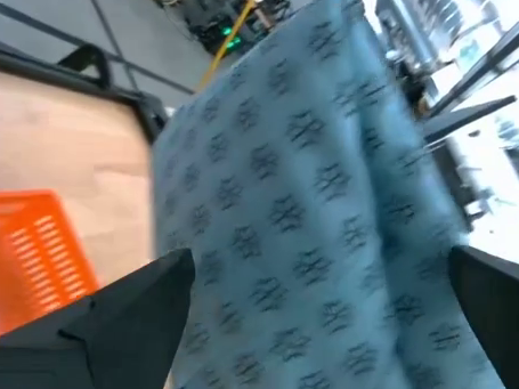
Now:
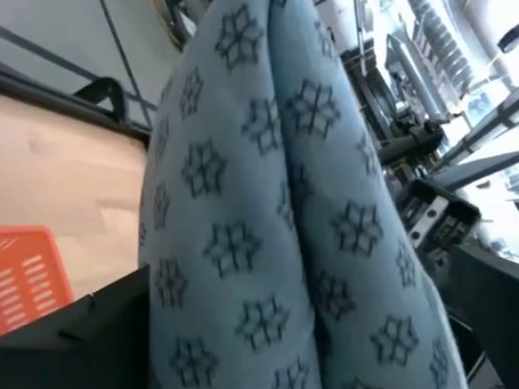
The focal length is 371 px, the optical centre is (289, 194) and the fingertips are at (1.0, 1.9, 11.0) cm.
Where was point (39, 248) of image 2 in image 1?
[48, 209]
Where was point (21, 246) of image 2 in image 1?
[31, 208]
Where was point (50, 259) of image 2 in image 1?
[60, 219]
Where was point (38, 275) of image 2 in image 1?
[50, 232]
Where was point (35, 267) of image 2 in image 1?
[47, 226]
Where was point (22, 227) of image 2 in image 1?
[30, 191]
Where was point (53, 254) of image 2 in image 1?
[61, 215]
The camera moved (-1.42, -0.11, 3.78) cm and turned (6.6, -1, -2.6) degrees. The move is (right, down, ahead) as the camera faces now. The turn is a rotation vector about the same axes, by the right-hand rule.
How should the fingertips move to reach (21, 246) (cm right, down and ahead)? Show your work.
Same point in image 1: (31, 208)
Lens distortion: small
Corrected for the turn = (31, 208) rotated by (-6.6, 1, 2.6) degrees = (37, 239)
Shift in x = 37 - 21 = 16 px
Pixels from centre = 37 - 289 = -252 px
Depth = (focal length · move right - pixels from centre · move ahead) / shift = (371 · (-1.42) - (-252) · 3.78) / 16 = (-526.82 - (-952.56)) / 16 = 425.74 / 16 = 26.6 cm
Right of the camera ≈ -19.5 cm
Down from the camera ≈ 3.8 cm
Offset = (right, down, depth) - fingertips = (-19.5, 3.8, 26.6) - (1.0, 1.9, 11.0) = (-20.5, 1.9, 15.6) cm
Between the fingers? no
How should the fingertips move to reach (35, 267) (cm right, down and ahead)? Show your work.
Same point in image 1: (47, 226)
Lens distortion: small, but the parallax is too slight for a reliable depth
Depth by eye ≈ 28.0 cm
Right of the camera ≈ -19.4 cm
Down from the camera ≈ 5.6 cm
Offset = (right, down, depth) - fingertips = (-19.4, 5.6, 28.0) - (1.0, 1.9, 11.0) = (-20.4, 3.7, 17.0) cm
Between the fingers? no
